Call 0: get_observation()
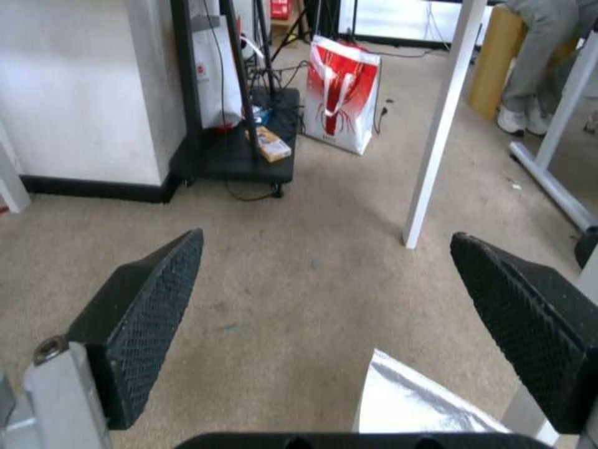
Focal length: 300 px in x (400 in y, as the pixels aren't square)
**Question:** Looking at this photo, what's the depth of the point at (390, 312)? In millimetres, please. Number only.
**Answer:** 757

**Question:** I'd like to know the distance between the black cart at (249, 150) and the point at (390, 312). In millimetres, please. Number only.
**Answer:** 650

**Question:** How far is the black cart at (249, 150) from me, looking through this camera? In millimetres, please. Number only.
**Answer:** 1097

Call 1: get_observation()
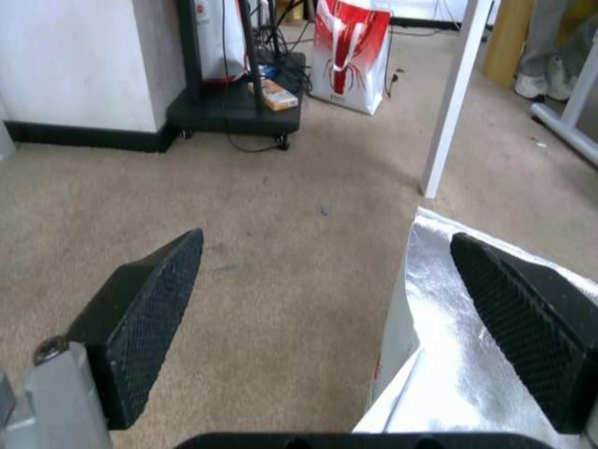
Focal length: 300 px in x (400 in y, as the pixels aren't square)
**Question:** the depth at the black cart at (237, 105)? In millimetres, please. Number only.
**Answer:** 994

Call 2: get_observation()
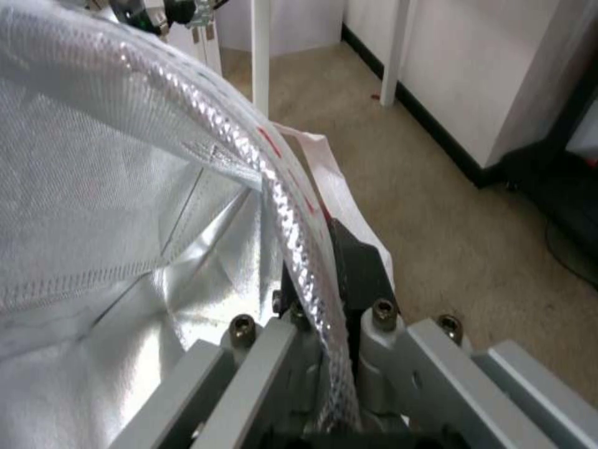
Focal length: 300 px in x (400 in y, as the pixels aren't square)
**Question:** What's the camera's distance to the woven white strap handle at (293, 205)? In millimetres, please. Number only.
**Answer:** 90

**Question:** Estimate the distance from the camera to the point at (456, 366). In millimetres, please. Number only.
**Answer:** 71

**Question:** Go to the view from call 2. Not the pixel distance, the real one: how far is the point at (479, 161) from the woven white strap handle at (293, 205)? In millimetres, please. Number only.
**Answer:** 1051

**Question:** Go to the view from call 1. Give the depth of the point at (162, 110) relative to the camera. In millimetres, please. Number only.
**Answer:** 925

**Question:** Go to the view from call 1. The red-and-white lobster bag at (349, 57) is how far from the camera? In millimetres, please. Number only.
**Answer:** 1142

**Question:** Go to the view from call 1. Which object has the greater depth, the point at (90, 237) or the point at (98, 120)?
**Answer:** point at (98, 120)

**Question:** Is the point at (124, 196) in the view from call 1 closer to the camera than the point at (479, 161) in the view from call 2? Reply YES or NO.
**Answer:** YES

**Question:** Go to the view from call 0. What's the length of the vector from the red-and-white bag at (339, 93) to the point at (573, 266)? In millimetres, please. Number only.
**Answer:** 887

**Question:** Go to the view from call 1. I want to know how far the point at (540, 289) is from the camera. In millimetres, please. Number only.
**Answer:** 82

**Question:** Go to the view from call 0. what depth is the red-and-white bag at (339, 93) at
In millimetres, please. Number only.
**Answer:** 1211

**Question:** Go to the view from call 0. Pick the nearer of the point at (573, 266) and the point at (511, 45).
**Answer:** point at (573, 266)

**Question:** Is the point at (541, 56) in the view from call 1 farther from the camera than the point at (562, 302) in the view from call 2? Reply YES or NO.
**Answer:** YES

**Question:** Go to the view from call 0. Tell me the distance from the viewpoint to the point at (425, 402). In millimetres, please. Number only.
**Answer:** 316

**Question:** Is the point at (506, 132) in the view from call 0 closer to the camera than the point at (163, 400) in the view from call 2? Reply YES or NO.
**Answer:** NO

